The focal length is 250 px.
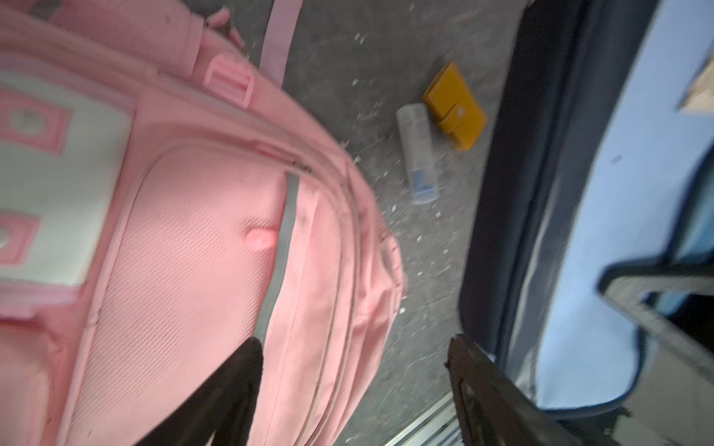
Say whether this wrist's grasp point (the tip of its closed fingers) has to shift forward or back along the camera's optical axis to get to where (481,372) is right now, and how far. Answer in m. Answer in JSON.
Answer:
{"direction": "back", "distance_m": 0.022}

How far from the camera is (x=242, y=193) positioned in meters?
0.167

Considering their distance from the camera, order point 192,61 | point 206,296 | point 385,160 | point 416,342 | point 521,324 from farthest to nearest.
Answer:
point 416,342, point 385,160, point 192,61, point 206,296, point 521,324

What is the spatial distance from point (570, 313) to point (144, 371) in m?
0.244

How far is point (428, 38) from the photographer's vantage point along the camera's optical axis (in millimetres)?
372

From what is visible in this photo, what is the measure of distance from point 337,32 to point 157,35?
0.191 m

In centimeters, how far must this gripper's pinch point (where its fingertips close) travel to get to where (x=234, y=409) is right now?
4.1

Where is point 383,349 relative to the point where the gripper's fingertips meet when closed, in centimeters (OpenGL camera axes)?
(3.8, -12.3, -24.2)

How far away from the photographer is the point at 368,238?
9.12 inches

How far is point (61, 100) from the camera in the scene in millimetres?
135

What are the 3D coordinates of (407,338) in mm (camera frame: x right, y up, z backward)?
(73, -168, -355)

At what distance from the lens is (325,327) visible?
0.643 feet

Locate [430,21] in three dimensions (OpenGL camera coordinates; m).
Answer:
(0.110, 0.266, -0.373)

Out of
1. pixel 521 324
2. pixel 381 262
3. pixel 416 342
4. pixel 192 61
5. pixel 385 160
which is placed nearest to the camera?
pixel 521 324

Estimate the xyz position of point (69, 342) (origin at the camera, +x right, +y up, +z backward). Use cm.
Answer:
(-15.3, -6.5, -13.3)

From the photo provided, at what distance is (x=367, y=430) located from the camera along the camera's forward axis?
1.060ft

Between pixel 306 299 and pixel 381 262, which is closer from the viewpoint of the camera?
pixel 306 299

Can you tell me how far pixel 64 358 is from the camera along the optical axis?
132 millimetres

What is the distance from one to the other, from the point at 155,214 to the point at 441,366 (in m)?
0.415

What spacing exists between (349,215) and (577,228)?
14.5 centimetres

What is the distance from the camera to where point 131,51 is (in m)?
0.168

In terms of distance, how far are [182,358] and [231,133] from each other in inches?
5.52

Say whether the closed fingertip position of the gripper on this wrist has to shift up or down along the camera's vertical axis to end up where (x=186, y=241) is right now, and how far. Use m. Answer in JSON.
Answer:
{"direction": "up", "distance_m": 0.034}

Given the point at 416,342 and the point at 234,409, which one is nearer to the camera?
the point at 234,409

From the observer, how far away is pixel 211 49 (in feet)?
0.636

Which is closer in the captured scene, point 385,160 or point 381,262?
point 381,262

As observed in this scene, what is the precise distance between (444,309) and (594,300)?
0.266 m
